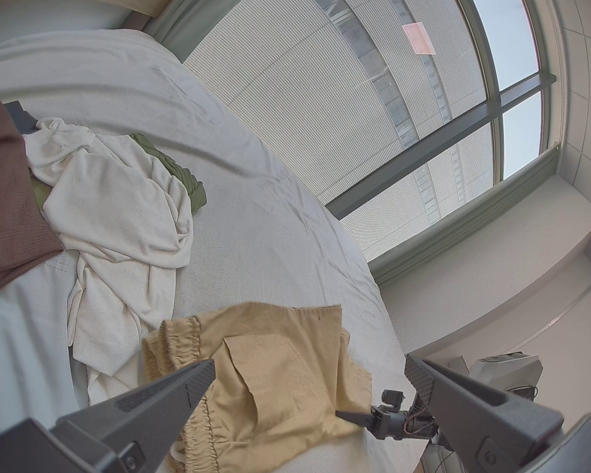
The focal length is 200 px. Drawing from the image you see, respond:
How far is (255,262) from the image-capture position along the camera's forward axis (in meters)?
0.397

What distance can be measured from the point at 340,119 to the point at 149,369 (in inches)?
55.04

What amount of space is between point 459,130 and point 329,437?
1.825 metres

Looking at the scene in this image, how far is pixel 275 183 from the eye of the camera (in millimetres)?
767

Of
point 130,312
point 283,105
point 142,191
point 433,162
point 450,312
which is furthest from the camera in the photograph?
point 450,312

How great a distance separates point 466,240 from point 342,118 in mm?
1746

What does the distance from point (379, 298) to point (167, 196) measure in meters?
1.265

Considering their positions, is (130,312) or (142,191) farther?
(142,191)

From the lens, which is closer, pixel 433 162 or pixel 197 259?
pixel 197 259

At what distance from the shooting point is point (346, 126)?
1.210m

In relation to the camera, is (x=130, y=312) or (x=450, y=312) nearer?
(x=130, y=312)

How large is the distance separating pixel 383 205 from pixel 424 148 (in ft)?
1.755

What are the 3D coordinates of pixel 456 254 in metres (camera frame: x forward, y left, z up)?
(1.733, -1.638, -0.143)

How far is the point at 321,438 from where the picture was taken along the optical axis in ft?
0.726

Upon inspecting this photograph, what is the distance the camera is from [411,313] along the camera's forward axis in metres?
1.750

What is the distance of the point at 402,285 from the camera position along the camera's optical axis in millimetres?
1935

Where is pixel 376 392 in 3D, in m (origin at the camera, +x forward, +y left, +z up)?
(0.455, -0.231, -0.442)

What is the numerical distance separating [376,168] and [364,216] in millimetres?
387

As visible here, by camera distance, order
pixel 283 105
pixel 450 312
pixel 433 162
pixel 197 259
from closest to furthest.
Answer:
pixel 197 259 → pixel 283 105 → pixel 433 162 → pixel 450 312

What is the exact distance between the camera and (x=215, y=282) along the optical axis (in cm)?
29.0

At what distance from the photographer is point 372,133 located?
1256mm

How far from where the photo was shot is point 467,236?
1.711 metres

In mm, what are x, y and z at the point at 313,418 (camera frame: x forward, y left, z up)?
(227, -23, -261)
